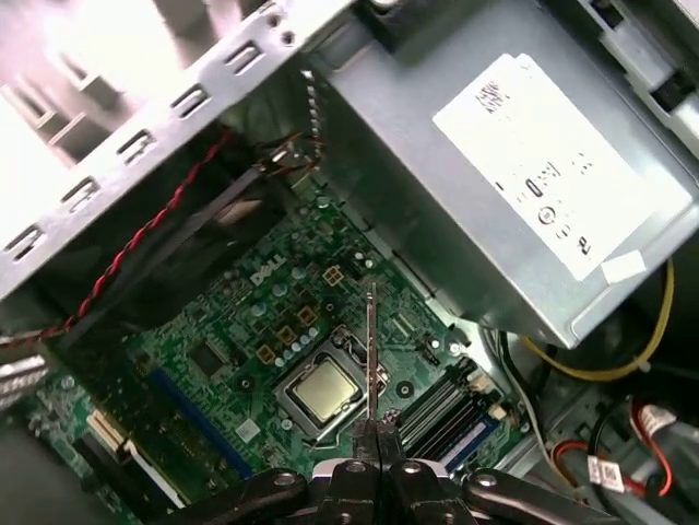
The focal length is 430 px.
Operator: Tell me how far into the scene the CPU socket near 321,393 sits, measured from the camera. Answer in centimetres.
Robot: Its depth is about 28.2 centimetres.
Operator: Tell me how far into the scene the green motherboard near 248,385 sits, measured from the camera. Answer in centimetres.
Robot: Its depth is about 28.6 centimetres.
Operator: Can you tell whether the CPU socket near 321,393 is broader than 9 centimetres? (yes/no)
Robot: no
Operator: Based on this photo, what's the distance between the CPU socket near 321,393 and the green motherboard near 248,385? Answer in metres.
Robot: Around 0.049 metres, point to point.
